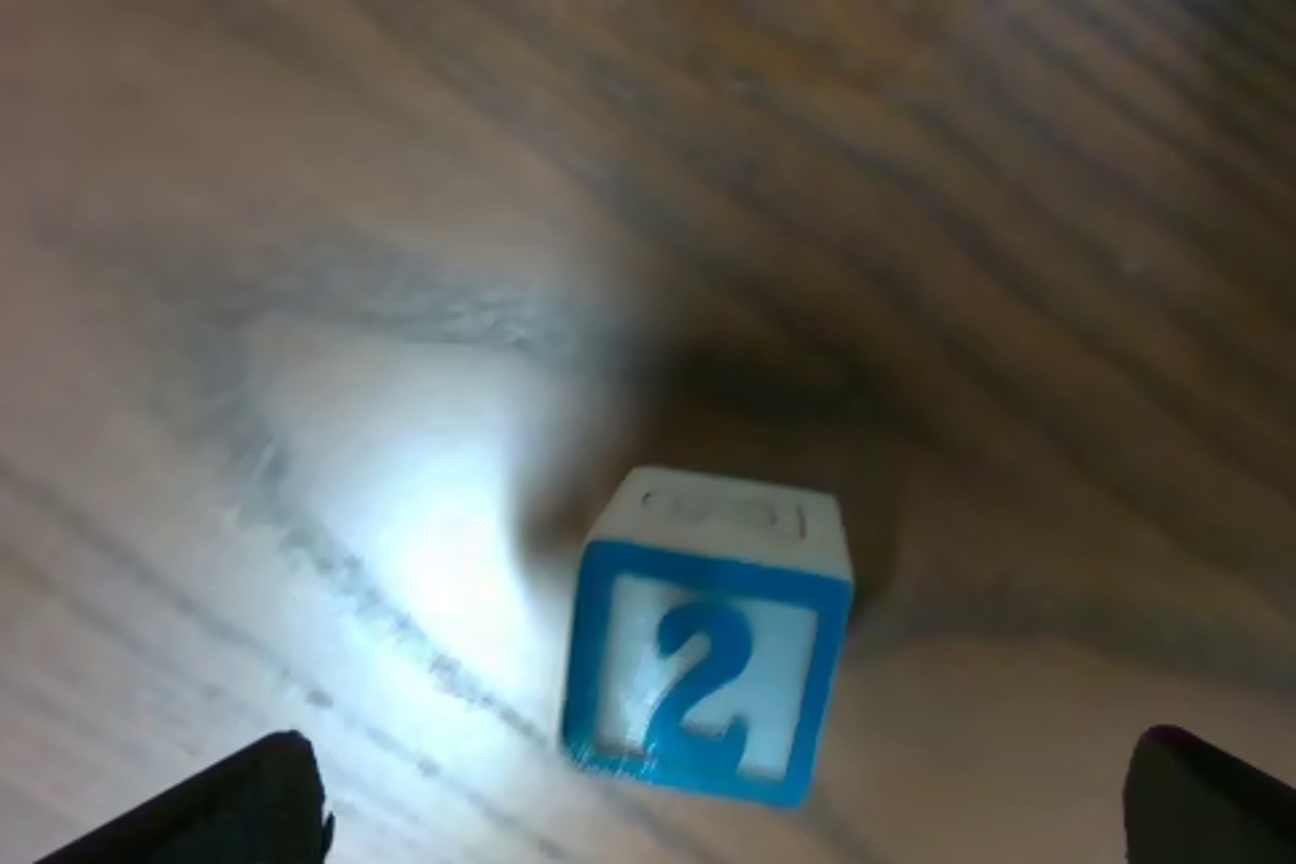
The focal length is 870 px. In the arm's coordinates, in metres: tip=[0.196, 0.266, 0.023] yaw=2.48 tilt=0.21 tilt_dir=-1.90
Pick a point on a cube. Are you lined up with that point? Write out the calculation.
Cube: at (715, 559)
Where the gripper would land: (712, 774)
Gap right in the picture ~ 0.000 m
Gap up in the picture ~ 0.026 m
Picture right, in the arm's axes = (cos(yaw), sin(yaw)) = (cos(2.48), sin(2.48)) = (-0.789, 0.614)
Picture up, in the arm's axes = (-sin(yaw), cos(yaw)) = (-0.614, -0.789)
Move = gap right * picture right + gap up * picture up = 0.000 * (-0.789, 0.614) + 0.026 * (-0.614, -0.789) = (-0.016, -0.021) m
Goal = tip + move = (0.196, 0.266) + (-0.016, -0.021) = (0.180, 0.245) m
Distance to move = sqrt((-0.016)**2 + (-0.021)**2) = 0.026 m
Lined up (within 0.02 m)? 0.026 >= 0.02, so no
